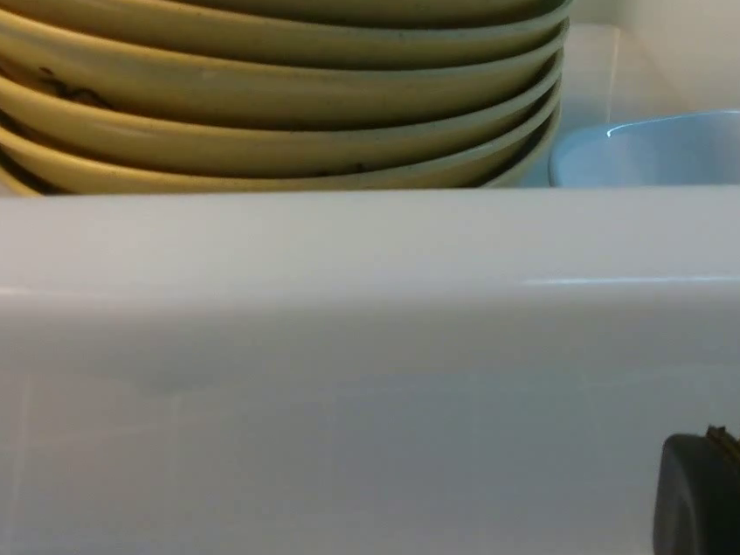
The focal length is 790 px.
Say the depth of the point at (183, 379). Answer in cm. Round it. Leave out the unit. 14
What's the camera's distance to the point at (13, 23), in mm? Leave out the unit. 209
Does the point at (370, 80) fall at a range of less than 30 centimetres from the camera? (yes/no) Yes
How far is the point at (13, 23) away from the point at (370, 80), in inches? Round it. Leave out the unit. 4
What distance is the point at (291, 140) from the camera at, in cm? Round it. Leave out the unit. 21
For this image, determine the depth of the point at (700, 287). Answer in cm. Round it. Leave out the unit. 13
